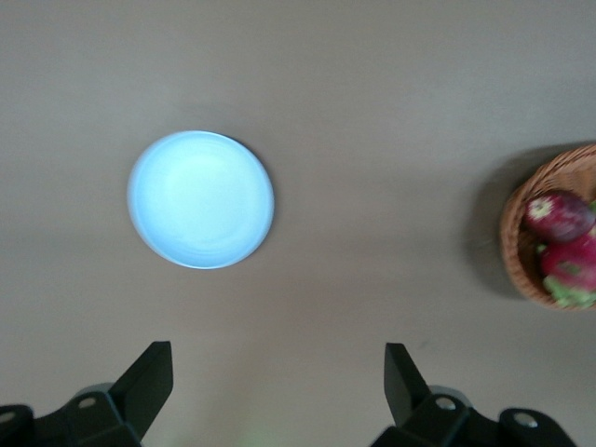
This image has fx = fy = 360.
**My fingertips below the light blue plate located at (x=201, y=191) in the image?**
Yes

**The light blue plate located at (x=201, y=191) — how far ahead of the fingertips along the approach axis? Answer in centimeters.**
About 37.0 centimeters

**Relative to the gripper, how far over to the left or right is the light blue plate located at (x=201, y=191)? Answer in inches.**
Left: 5.3 inches

